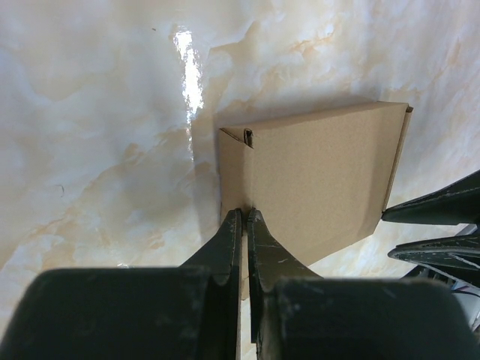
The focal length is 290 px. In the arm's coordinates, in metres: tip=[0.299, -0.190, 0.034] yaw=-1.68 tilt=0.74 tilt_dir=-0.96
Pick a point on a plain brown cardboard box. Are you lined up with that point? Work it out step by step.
Plain brown cardboard box: at (317, 172)
Where the gripper would land, going straight down: (225, 202)
Error right in the image ≈ 0.044 m
Error up in the image ≈ 0.017 m
Image right, in the arm's axes = (cos(yaw), sin(yaw)) = (cos(-1.68), sin(-1.68)) = (-0.109, -0.994)
Image up, in the arm's axes = (-sin(yaw), cos(yaw)) = (0.994, -0.109)
Move = error right × image right + error up × image up = 0.044 × (-0.109, -0.994) + 0.017 × (0.994, -0.109) = (0.012, -0.046) m
Target = tip + move = (0.299, -0.190) + (0.012, -0.046) = (0.311, -0.236) m
Length of the move = √(0.012² + (-0.046)²) = 0.048 m
Lined up (within 0.02 m)? 0.048 ≥ 0.02, so no
